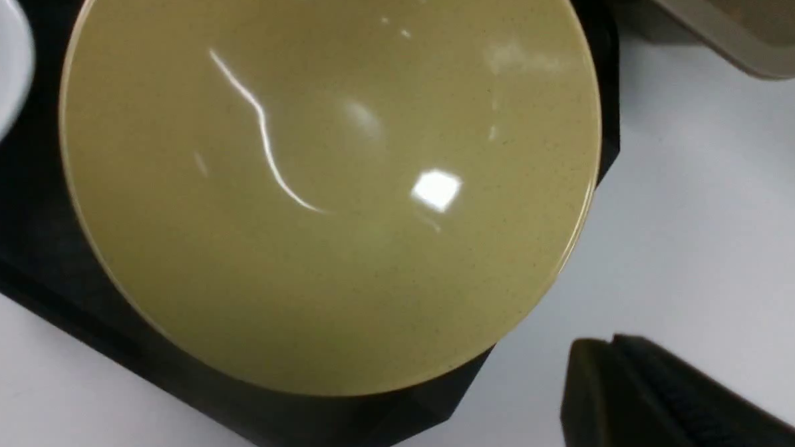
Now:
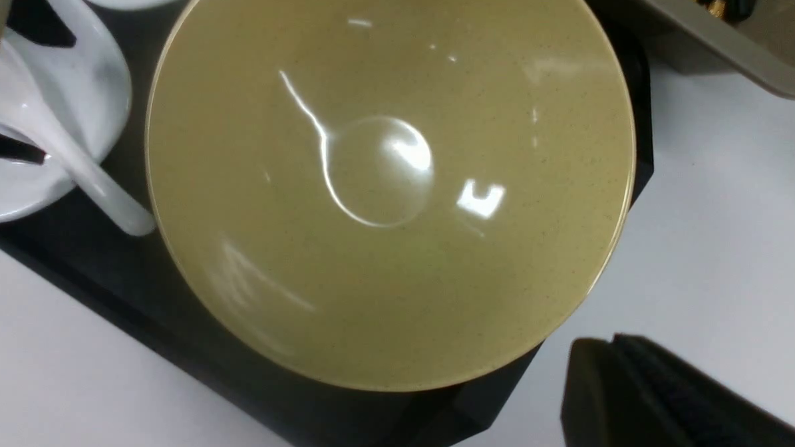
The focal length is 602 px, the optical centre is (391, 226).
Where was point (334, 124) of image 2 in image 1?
[274, 100]
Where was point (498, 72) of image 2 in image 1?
[456, 46]
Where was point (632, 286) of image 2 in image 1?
[595, 267]
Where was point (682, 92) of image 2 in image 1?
[651, 61]
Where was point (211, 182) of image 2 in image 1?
[140, 174]
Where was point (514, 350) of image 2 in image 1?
[471, 349]
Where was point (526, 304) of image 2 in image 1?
[485, 299]
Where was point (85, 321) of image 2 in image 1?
[15, 320]
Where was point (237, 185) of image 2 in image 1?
[171, 175]
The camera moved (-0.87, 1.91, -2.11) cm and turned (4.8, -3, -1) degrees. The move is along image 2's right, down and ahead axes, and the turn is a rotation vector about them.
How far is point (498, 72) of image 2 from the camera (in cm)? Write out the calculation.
In image 1: (456, 46)
Lens distortion: small
With the camera's turn undone = (456, 46) rotated by (-4.8, 3, 1) degrees = (489, 100)
Shift in y = 100 - 72 = 28 px
Pixels from centre = 100 - 226 = -126 px
Depth = (focal length * move down - pixels from centre * move ahead) / shift = (602 * 1.91 - (-126) * (-2.11)) / 28 = (1149.82 - 265.86) / 28 = 883.96 / 28 = 31.6 cm
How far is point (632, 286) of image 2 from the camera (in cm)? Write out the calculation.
In image 1: (595, 267)
Lens distortion: small
With the camera's turn undone = (595, 267) rotated by (-4.8, 3, 1) degrees = (632, 323)
Shift in y = 323 - 286 = 37 px
Pixels from centre = 323 - 226 = 97 px
Depth = (focal length * move down - pixels from centre * move ahead) / shift = (602 * 1.91 - 97 * (-2.11)) / 37 = (1149.82 - (-204.67)) / 37 = 1354.49 / 37 = 36.6 cm
